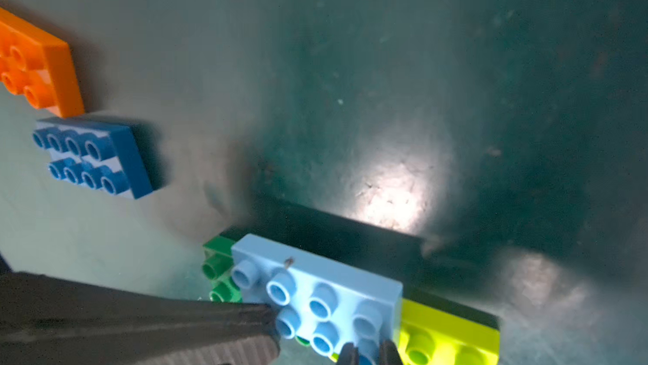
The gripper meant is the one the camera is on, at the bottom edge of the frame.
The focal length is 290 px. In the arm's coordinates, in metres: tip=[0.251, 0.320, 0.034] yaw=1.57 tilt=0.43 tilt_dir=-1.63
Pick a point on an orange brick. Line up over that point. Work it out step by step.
Orange brick: pixel (15, 52)
Where the gripper would land: (358, 362)
Offset right in the picture ≈ -0.176 m
Offset up in the picture ≈ 0.085 m
Picture right, in the arm's axes = (cos(yaw), sin(yaw)) = (cos(1.57), sin(1.57)) = (0.001, 1.000)
Picture up, in the arm's axes = (-sin(yaw), cos(yaw)) = (-1.000, 0.001)
Move = offset right · picture right + offset up · picture up = -0.176 · (0.001, 1.000) + 0.085 · (-1.000, 0.001) = (-0.085, -0.176) m
New position = tip + move = (0.251, 0.320) + (-0.085, -0.176) = (0.166, 0.144) m
Length of the move = √((-0.085)² + (-0.176)²) = 0.195 m
Already lined up (within 0.02 m)? 0.195 ≥ 0.02, so no
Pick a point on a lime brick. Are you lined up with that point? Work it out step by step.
Lime brick: pixel (448, 354)
Where the gripper would land: (358, 362)
Offset right in the picture ≈ 0.026 m
Offset up in the picture ≈ 0.002 m
Picture right, in the arm's axes = (cos(yaw), sin(yaw)) = (cos(1.57), sin(1.57)) = (0.001, 1.000)
Picture up, in the arm's axes = (-sin(yaw), cos(yaw)) = (-1.000, 0.001)
Move = offset right · picture right + offset up · picture up = 0.026 · (0.001, 1.000) + 0.002 · (-1.000, 0.001) = (-0.002, 0.026) m
New position = tip + move = (0.251, 0.320) + (-0.002, 0.026) = (0.249, 0.346) m
Length of the move = √((-0.002)² + 0.026²) = 0.026 m
Lined up (within 0.02 m)? 0.026 ≥ 0.02, so no
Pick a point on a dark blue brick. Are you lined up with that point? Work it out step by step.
Dark blue brick: pixel (92, 156)
Where the gripper would land: (358, 362)
Offset right in the picture ≈ -0.136 m
Offset up in the picture ≈ 0.046 m
Picture right, in the arm's axes = (cos(yaw), sin(yaw)) = (cos(1.57), sin(1.57)) = (0.001, 1.000)
Picture up, in the arm's axes = (-sin(yaw), cos(yaw)) = (-1.000, 0.001)
Move = offset right · picture right + offset up · picture up = -0.136 · (0.001, 1.000) + 0.046 · (-1.000, 0.001) = (-0.046, -0.136) m
New position = tip + move = (0.251, 0.320) + (-0.046, -0.136) = (0.205, 0.184) m
Length of the move = √((-0.046)² + (-0.136)²) = 0.144 m
Lined up (within 0.02 m)? 0.144 ≥ 0.02, so no
